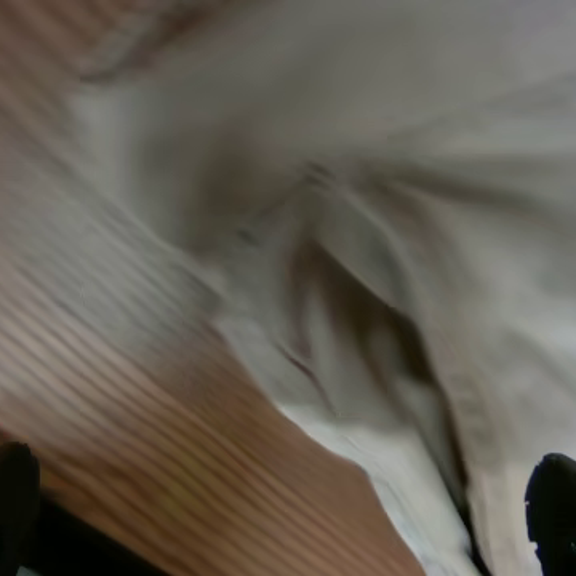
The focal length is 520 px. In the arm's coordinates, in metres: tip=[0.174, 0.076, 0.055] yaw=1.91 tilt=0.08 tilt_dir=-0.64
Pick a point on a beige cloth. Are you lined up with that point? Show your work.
Beige cloth: pixel (485, 175)
Where the gripper would land: (298, 298)
Error right in the image: about 0.048 m
Error up in the image: about 0.038 m
Image right, in the arm's axes = (cos(yaw), sin(yaw)) = (cos(1.91), sin(1.91)) = (-0.333, 0.943)
Image up, in the arm's axes = (-sin(yaw), cos(yaw)) = (-0.943, -0.333)
Move = error right * image right + error up * image up = 0.048 * (-0.333, 0.943) + 0.038 * (-0.943, -0.333) = (-0.052, 0.033) m
New position = tip + move = (0.174, 0.076) + (-0.052, 0.033) = (0.122, 0.109) m
Length of the move = sqrt((-0.052)^2 + 0.033^2) = 0.062 m
Lined up (within 0.02 m)? 0.062 >= 0.02, so no
